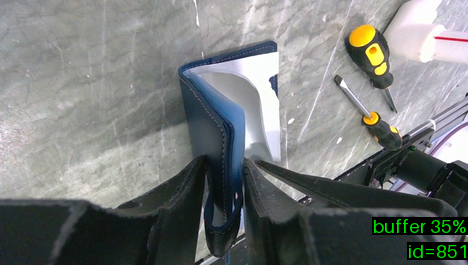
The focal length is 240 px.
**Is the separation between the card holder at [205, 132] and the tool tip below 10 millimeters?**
Nope.

